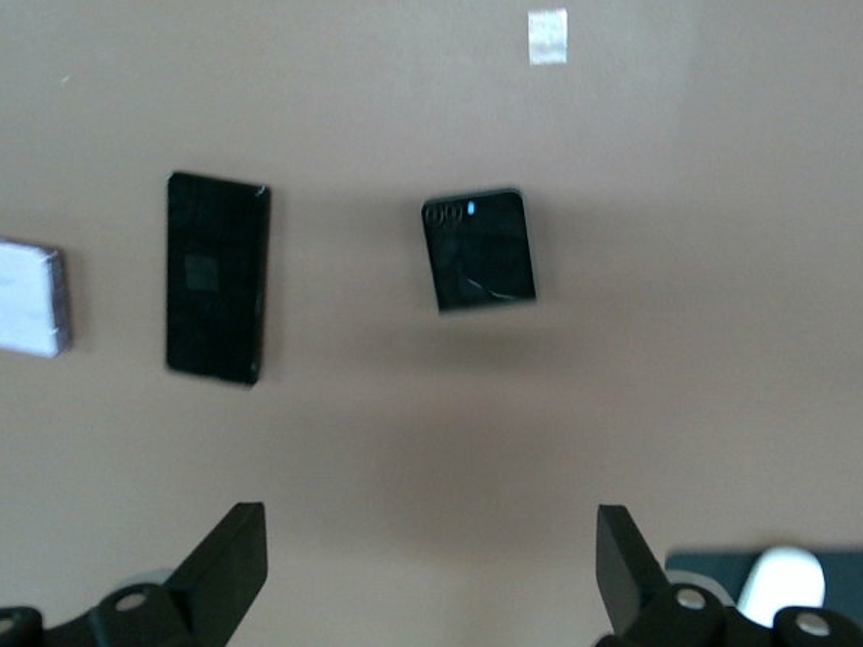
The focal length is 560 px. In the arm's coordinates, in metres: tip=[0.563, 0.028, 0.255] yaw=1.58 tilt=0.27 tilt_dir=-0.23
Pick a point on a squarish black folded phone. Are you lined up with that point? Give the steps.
Squarish black folded phone: at (481, 248)
Spot straight below the gripper: (475, 271)
Gap right in the image ~ 0.004 m
Gap up in the image ~ 0.016 m
Image right, in the arm's axes = (cos(yaw), sin(yaw)) = (cos(1.58), sin(1.58)) = (-0.009, 1.000)
Image up, in the arm's axes = (-sin(yaw), cos(yaw)) = (-1.000, -0.009)
Move = gap right * image right + gap up * image up = 0.004 * (-0.009, 1.000) + 0.016 * (-1.000, -0.009) = (-0.016, 0.004) m
Target = tip + move = (0.563, 0.028) + (-0.016, 0.004) = (0.547, 0.032) m
Length of the move = sqrt((-0.016)**2 + 0.004**2) = 0.016 m
Lined up (within 0.02 m)? 0.016 < 0.02, so yes
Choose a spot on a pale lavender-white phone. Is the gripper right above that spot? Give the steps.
Pale lavender-white phone: at (29, 297)
Spot straight below the gripper: (475, 271)
Gap right in the image ~ -0.335 m
Gap up in the image ~ -0.019 m
Image right, in the arm's axes = (cos(yaw), sin(yaw)) = (cos(1.58), sin(1.58)) = (-0.009, 1.000)
Image up, in the arm's axes = (-sin(yaw), cos(yaw)) = (-1.000, -0.009)
Move = gap right * image right + gap up * image up = -0.335 * (-0.009, 1.000) + (-0.019) * (-1.000, -0.009) = (0.022, -0.335) m
Target = tip + move = (0.563, 0.028) + (0.022, -0.335) = (0.585, -0.307) m
Length of the move = sqrt(0.022**2 + (-0.335)**2) = 0.336 m
Lined up (within 0.02 m)? 0.336 >= 0.02, so no
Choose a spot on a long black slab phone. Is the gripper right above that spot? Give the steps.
Long black slab phone: at (217, 278)
Spot straight below the gripper: (475, 271)
Gap right in the image ~ -0.189 m
Gap up in the image ~ -0.006 m
Image right, in the arm's axes = (cos(yaw), sin(yaw)) = (cos(1.58), sin(1.58)) = (-0.009, 1.000)
Image up, in the arm's axes = (-sin(yaw), cos(yaw)) = (-1.000, -0.009)
Move = gap right * image right + gap up * image up = -0.189 * (-0.009, 1.000) + (-0.006) * (-1.000, -0.009) = (0.008, -0.189) m
Target = tip + move = (0.563, 0.028) + (0.008, -0.189) = (0.571, -0.161) m
Length of the move = sqrt(0.008**2 + (-0.189)**2) = 0.189 m
Lined up (within 0.02 m)? 0.189 >= 0.02, so no
